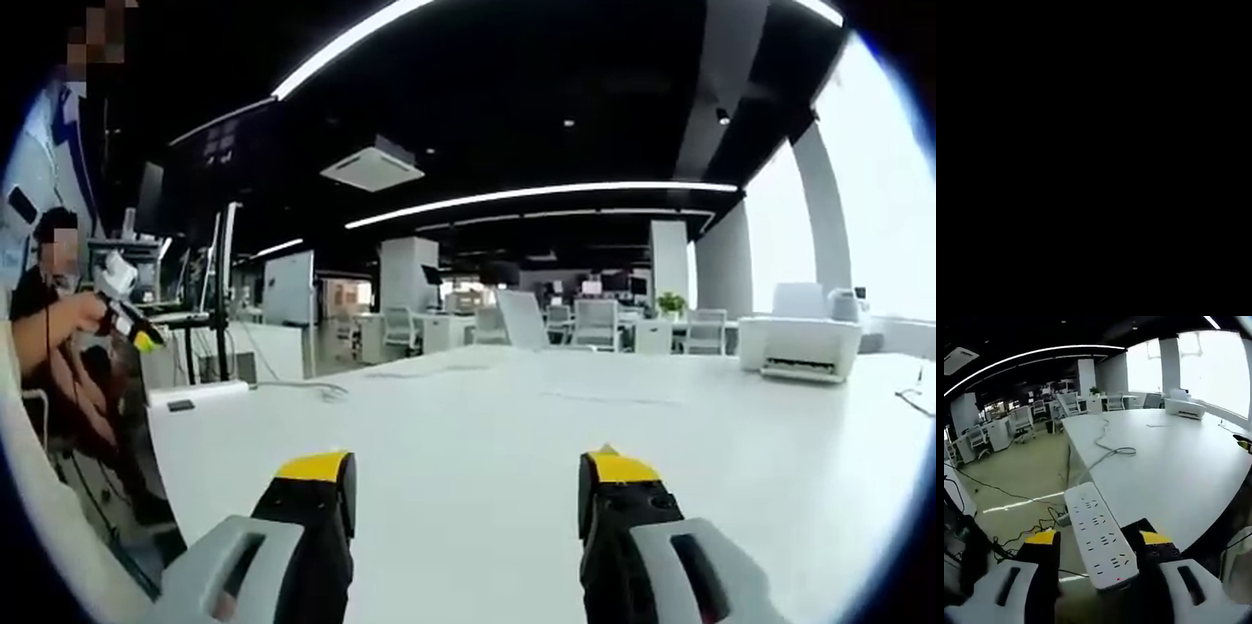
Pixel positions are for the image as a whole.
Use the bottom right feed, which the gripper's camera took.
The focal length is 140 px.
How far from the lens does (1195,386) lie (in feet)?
6.326

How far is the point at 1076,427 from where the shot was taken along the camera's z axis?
2.566 ft

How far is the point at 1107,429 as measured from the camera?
69.3cm

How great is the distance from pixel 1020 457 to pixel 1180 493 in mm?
2630

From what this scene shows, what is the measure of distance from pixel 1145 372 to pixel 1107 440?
412.5cm

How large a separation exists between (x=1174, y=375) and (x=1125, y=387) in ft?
7.574

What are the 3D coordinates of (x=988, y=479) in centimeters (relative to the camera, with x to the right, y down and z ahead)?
(-181.7, 16.6, 169.6)

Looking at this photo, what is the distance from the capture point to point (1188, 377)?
197.3 cm

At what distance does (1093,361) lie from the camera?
4344 millimetres

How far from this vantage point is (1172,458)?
0.405 meters

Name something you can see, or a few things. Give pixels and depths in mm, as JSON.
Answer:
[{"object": "white power strip", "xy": [1099, 537], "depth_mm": 195}, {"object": "white table", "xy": [1176, 470], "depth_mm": 346}, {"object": "white printer", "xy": [1184, 407], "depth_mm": 1018}]

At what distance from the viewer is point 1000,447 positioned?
268.3 cm

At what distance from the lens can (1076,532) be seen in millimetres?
208

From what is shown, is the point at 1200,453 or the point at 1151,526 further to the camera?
the point at 1200,453

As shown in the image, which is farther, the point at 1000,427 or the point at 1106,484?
the point at 1000,427

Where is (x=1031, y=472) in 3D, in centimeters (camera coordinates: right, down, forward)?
(-96.3, 3.2, 179.4)

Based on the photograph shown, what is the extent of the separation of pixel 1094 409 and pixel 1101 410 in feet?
0.675

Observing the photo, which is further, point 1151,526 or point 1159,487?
point 1159,487
